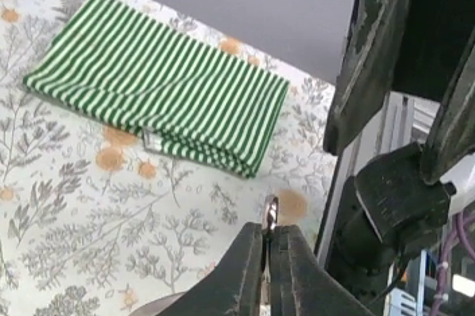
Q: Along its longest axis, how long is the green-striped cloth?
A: 26.9 centimetres
